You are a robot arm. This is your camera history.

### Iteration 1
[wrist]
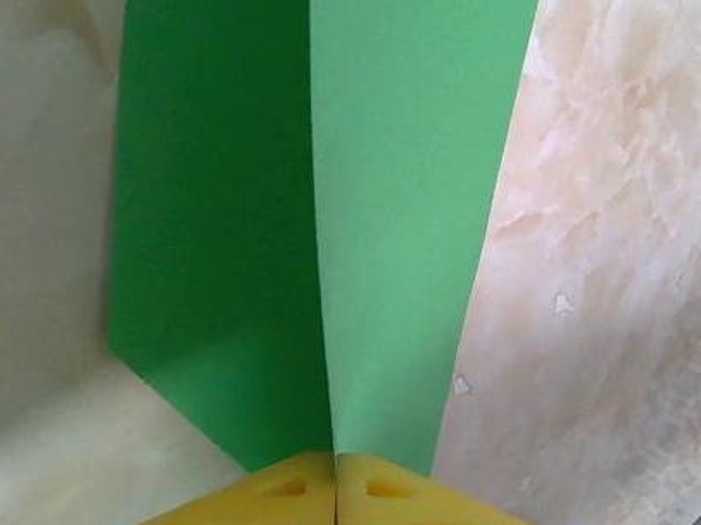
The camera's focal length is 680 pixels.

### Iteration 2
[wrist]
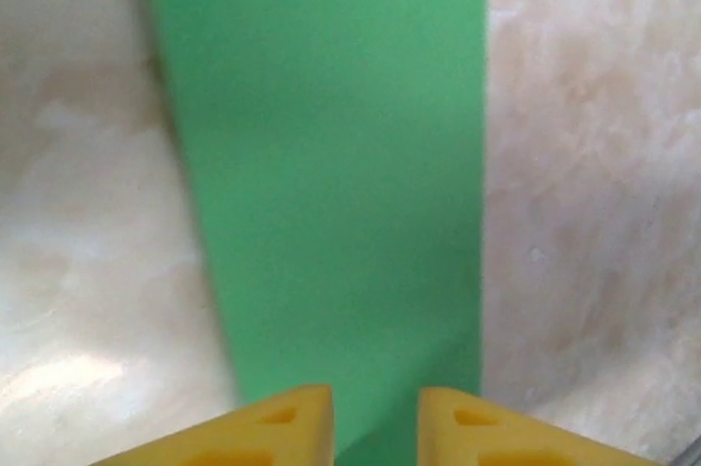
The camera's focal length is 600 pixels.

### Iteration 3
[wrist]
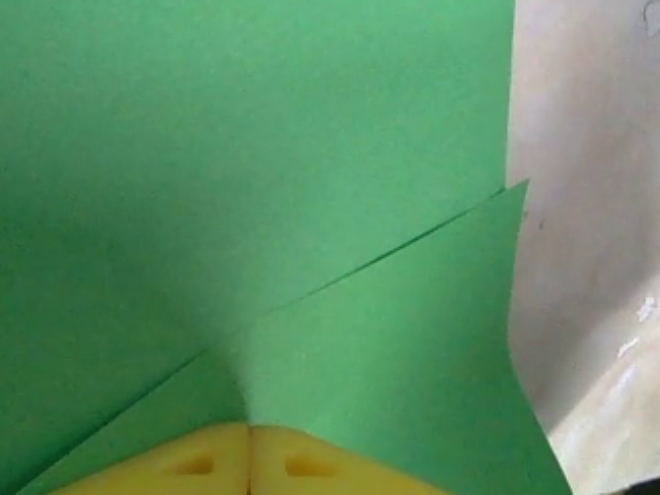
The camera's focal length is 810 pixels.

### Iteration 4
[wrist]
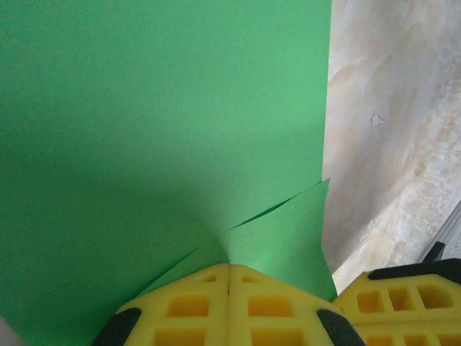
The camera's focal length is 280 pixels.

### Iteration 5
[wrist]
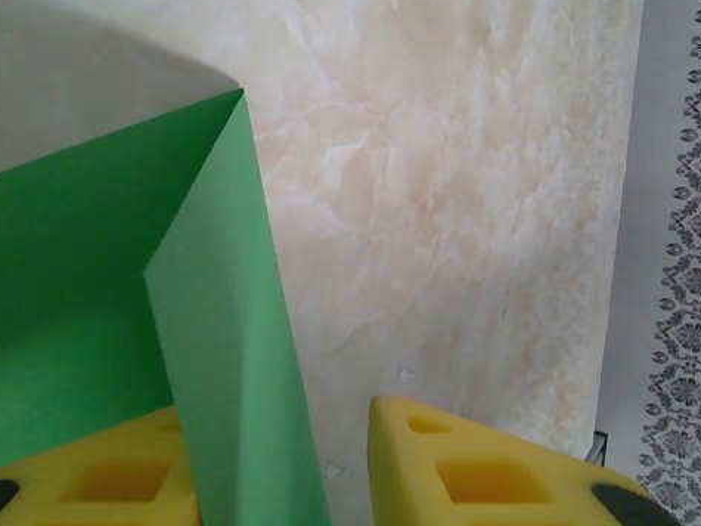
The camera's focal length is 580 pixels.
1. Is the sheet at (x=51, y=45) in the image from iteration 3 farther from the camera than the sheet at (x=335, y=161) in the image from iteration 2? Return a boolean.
false
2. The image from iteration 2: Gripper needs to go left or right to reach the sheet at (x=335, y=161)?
left
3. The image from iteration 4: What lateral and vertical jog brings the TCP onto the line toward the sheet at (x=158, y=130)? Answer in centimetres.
2 centimetres left / 5 centimetres up
